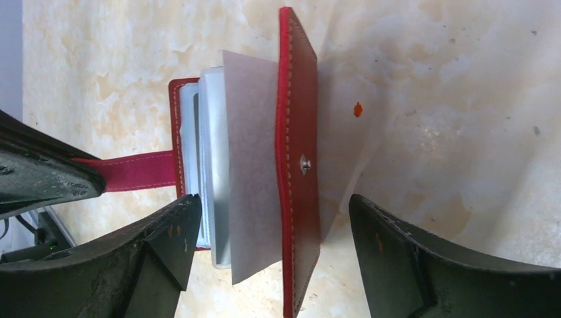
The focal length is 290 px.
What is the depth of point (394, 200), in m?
0.140
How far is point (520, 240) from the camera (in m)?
0.112
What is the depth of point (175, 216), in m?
0.114
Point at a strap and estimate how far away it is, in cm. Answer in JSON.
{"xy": [141, 171], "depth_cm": 15.8}
